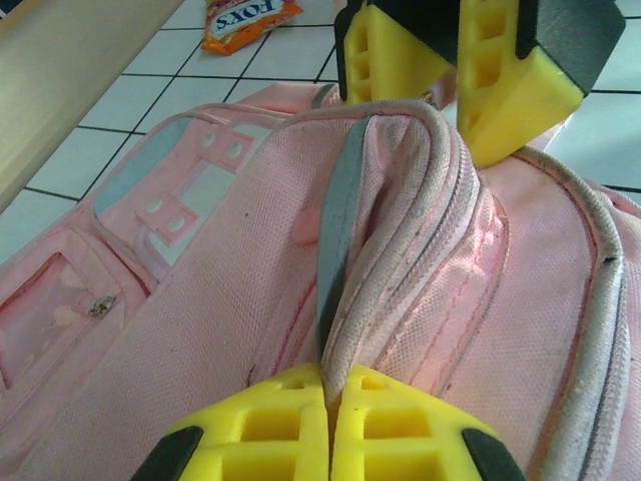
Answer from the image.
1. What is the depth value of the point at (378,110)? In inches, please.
4.4 in
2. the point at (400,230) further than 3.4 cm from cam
yes
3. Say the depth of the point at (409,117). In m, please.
0.103 m
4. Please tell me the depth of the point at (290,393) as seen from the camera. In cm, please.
7.6 cm
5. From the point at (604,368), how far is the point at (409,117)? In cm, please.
7.2 cm
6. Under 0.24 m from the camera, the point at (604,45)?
yes
